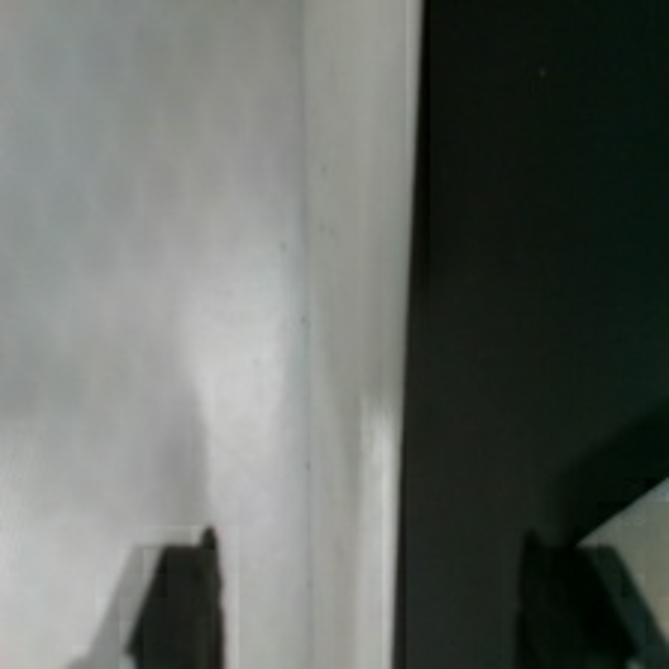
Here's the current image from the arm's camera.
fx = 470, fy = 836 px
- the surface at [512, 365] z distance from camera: 0.12 m.
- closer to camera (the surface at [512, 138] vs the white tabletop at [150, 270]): The white tabletop at [150, 270].
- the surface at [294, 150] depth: 0.08 m.
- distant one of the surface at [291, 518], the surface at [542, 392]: The surface at [542, 392].
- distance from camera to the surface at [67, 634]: 0.09 m.
